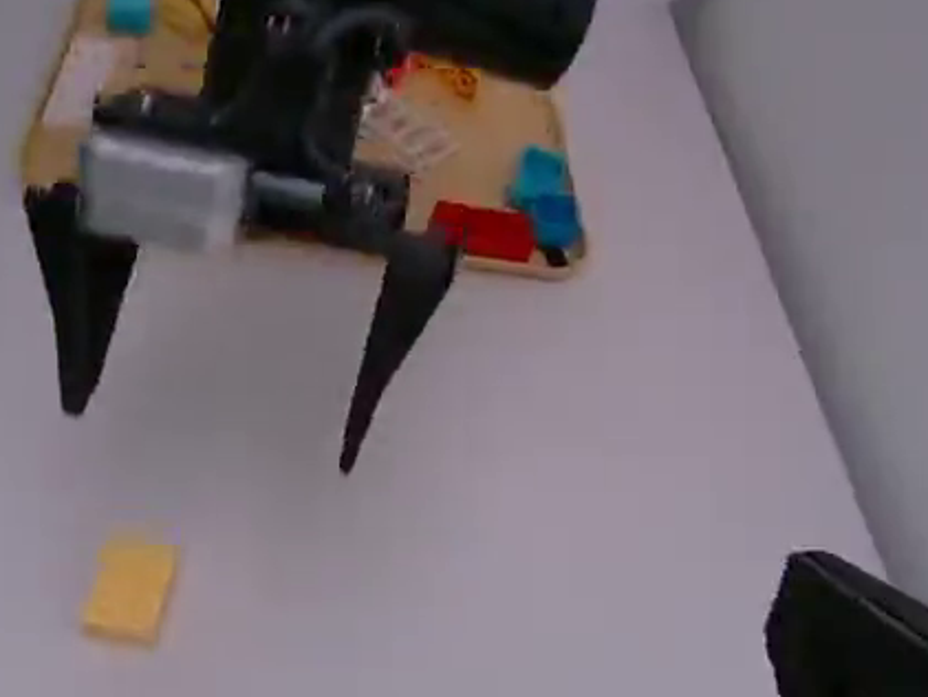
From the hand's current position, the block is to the left.
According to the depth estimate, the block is 38.2cm from the camera.
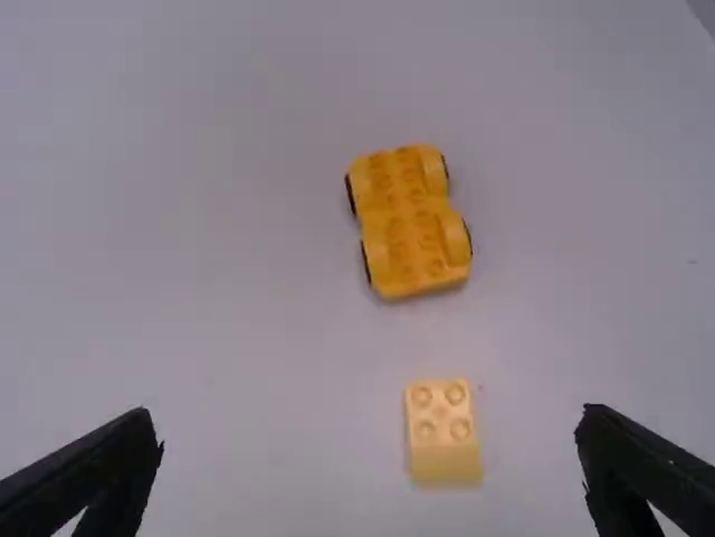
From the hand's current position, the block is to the right.
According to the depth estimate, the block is 20.8cm from the camera.
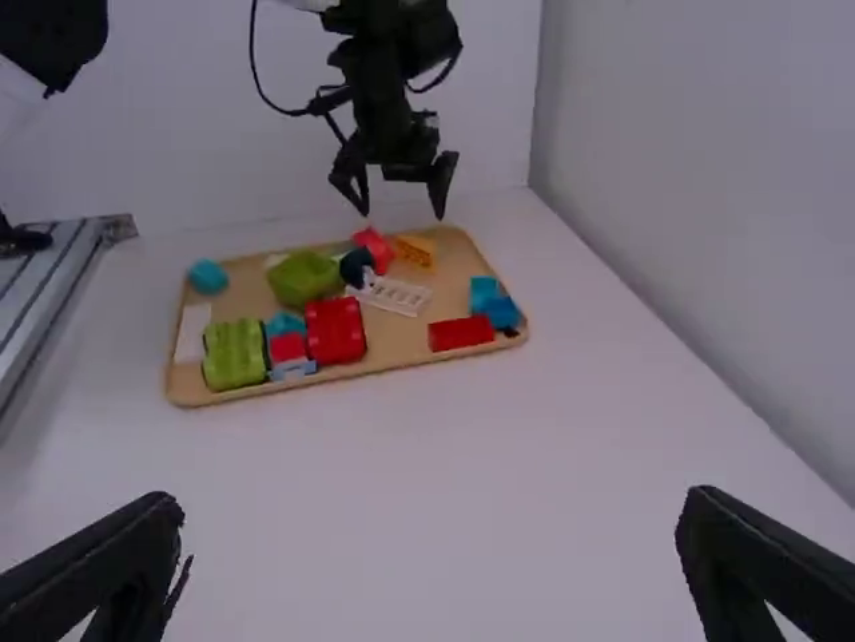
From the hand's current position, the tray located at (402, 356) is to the left.
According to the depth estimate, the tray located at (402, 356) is 54.2cm from the camera.
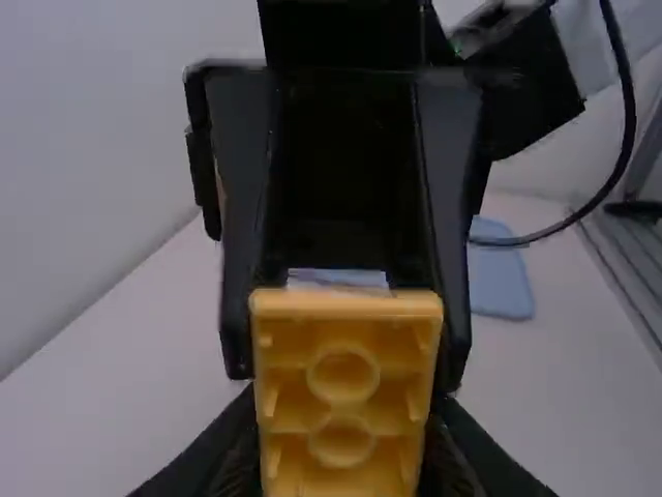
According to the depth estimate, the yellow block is 7.0cm from the camera.
